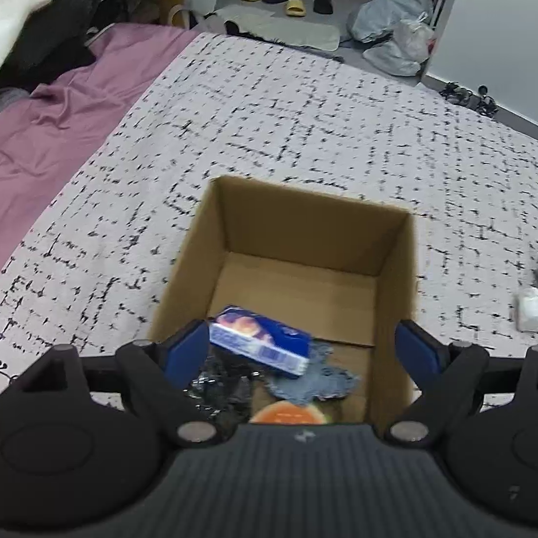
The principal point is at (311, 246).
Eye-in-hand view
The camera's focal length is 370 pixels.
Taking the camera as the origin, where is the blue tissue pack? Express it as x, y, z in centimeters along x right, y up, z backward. (-2.9, -6.8, -23.8)
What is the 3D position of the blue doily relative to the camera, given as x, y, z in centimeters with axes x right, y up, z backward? (1.1, -9.7, -24.6)
